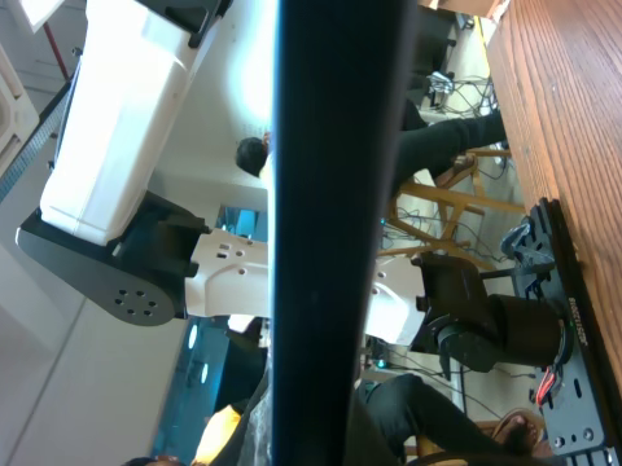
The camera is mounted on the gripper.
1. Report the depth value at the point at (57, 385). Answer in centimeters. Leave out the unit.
349.7
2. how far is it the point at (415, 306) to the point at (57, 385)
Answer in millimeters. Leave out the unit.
4024
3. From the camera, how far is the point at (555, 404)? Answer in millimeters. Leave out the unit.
365
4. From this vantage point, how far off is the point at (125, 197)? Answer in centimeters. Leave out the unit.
28.1
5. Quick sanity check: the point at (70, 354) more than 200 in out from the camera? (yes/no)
no
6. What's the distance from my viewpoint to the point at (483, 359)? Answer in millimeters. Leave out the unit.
346
